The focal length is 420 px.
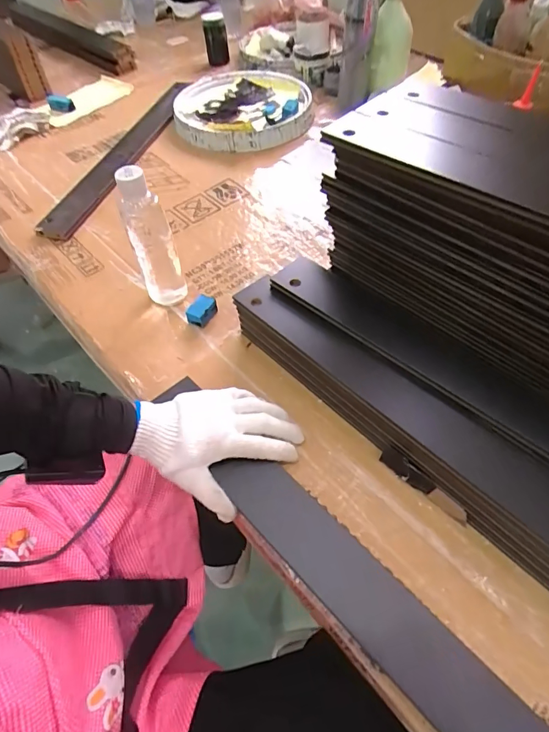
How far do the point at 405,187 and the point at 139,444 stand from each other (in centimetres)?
38.0

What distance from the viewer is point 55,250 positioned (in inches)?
25.76

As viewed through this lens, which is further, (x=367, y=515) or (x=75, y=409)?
(x=367, y=515)

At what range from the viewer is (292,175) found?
80.5cm

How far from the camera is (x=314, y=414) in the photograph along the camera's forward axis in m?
0.496

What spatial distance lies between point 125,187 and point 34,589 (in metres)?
0.410

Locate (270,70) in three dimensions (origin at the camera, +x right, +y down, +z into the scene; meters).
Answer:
(-0.007, -0.616, 0.877)

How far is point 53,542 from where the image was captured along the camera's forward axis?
45.5 centimetres

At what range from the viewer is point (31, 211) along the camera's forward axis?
2.269ft

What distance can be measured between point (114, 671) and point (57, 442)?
216 millimetres

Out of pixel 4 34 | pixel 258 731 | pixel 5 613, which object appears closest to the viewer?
pixel 5 613

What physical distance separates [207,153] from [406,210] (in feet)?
1.567

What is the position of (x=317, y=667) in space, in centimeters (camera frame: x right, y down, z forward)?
(4.6, 32.0, 44.7)

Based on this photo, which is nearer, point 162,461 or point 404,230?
point 162,461

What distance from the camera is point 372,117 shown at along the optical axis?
0.468 m

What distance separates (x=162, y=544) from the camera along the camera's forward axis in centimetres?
52.8

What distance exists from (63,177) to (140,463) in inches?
21.55

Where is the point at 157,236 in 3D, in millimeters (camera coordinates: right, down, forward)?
(-151, -166, 541)

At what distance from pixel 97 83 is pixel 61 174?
12.93 inches

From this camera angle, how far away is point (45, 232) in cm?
66.0

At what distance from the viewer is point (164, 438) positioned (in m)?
0.418

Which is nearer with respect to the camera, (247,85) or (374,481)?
(374,481)

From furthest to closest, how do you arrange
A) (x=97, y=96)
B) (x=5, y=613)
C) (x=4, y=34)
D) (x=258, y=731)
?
(x=97, y=96) → (x=4, y=34) → (x=258, y=731) → (x=5, y=613)
